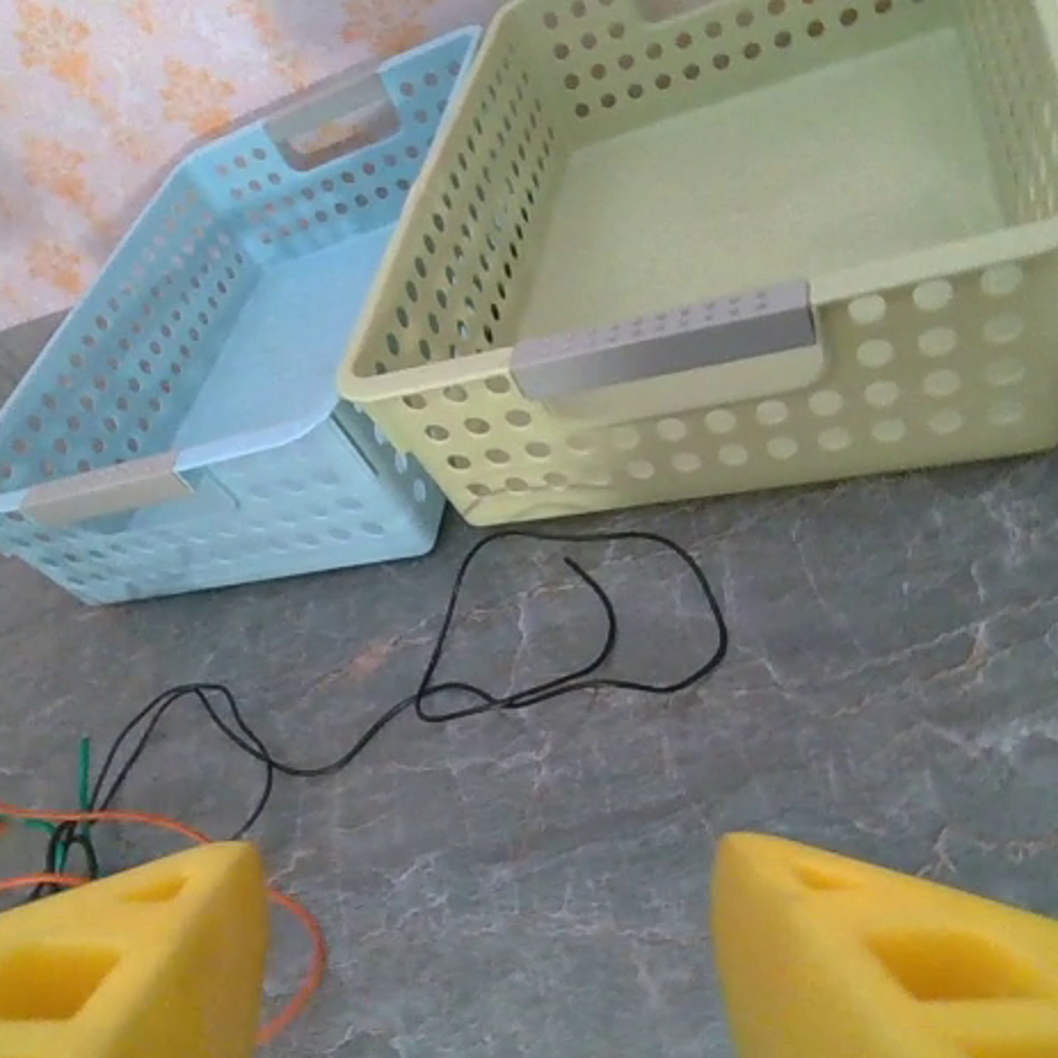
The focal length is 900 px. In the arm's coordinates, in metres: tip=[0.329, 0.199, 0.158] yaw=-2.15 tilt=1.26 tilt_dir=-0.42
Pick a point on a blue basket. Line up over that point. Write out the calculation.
Blue basket: at (195, 481)
Spot straight below the gripper: below the picture
Offset right in the picture: about -0.140 m
Offset up in the picture: about 0.188 m
Picture right, in the arm's axes = (cos(yaw), sin(yaw)) = (cos(-2.15), sin(-2.15)) = (-0.547, -0.837)
Picture up, in the arm's axes = (-sin(yaw), cos(yaw)) = (0.837, -0.547)
Move = offset right * picture right + offset up * picture up = -0.140 * (-0.547, -0.837) + 0.188 * (0.837, -0.547) = (0.234, 0.014) m
New position = tip + move = (0.329, 0.199) + (0.234, 0.014) = (0.563, 0.213) m
Distance to move = sqrt(0.234^2 + 0.014^2) = 0.234 m
Already lined up (within 0.02 m)? 0.234 >= 0.02, so no
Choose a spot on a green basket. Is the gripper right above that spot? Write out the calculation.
Green basket: at (718, 250)
Spot straight below the gripper: below the picture
Offset right in the picture: about 0.048 m
Offset up in the picture: about 0.307 m
Picture right, in the arm's axes = (cos(yaw), sin(yaw)) = (cos(-2.15), sin(-2.15)) = (-0.547, -0.837)
Picture up, in the arm's axes = (-sin(yaw), cos(yaw)) = (0.837, -0.547)
Move = offset right * picture right + offset up * picture up = 0.048 * (-0.547, -0.837) + 0.307 * (0.837, -0.547) = (0.231, -0.208) m
New position = tip + move = (0.329, 0.199) + (0.231, -0.208) = (0.560, -0.009) m
Distance to move = sqrt(0.231^2 + (-0.208)^2) = 0.311 m
Lined up (within 0.02 m)? 0.311 >= 0.02, so no
